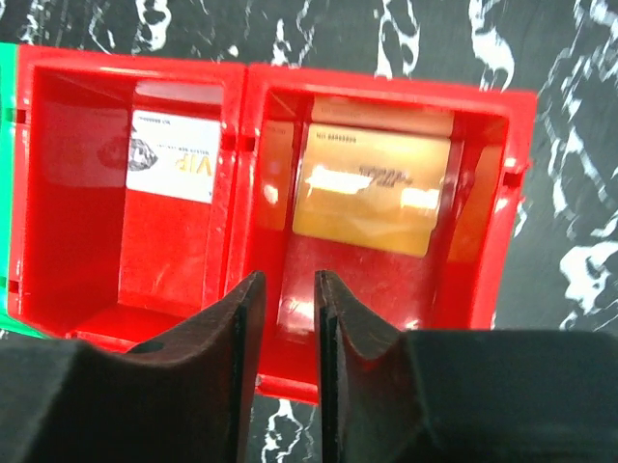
Ranking point [383, 345] and point [442, 38] by depth, the farther comes out as point [442, 38].
The range from the camera to point [359, 278] is 9.5 inches.
Point [442, 38] and point [370, 149] sit about 3.0 inches from each other.
